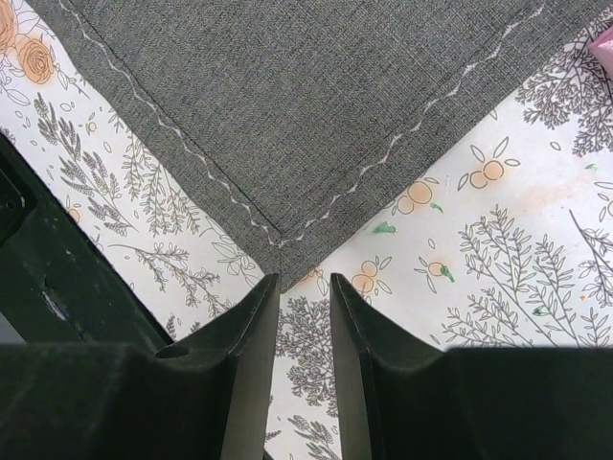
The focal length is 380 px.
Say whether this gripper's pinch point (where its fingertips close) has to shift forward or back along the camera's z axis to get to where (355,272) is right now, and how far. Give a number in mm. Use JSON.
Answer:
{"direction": "forward", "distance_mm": 69}

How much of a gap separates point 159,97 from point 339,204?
0.128 m

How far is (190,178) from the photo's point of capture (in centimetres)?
23.1

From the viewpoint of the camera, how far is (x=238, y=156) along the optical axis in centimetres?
22.2

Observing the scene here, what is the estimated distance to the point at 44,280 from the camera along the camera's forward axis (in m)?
0.293

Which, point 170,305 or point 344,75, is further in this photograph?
point 170,305

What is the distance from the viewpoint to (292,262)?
0.227 m

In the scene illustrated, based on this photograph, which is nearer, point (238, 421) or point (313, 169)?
point (238, 421)

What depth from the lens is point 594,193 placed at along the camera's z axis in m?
0.176

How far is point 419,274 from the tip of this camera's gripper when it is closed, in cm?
8.7

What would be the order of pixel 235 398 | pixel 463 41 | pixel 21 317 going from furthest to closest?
pixel 21 317, pixel 463 41, pixel 235 398

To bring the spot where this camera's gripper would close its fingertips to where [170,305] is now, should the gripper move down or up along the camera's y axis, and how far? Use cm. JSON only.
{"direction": "down", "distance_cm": 3.0}

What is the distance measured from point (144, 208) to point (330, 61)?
151 mm

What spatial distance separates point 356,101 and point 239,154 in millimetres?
74

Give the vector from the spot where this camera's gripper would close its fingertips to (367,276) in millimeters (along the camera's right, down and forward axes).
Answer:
(36, 5, 68)

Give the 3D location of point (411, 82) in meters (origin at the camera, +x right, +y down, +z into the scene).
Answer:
(0.052, -0.075, 0.187)

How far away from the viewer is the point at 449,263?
0.203m

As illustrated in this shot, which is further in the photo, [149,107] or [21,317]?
[21,317]

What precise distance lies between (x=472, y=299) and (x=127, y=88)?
238 millimetres

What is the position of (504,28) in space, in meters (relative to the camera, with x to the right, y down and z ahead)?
(0.090, -0.094, 0.170)

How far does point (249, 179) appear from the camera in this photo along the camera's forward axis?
223 millimetres

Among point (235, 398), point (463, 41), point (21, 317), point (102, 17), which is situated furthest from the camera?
point (21, 317)

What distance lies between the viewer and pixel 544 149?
0.582 ft

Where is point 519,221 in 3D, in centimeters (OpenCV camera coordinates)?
(10.7, -0.6, 18.8)

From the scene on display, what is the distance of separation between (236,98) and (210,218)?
7.4 centimetres

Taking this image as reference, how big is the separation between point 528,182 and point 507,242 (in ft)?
0.104

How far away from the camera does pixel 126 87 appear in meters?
0.230
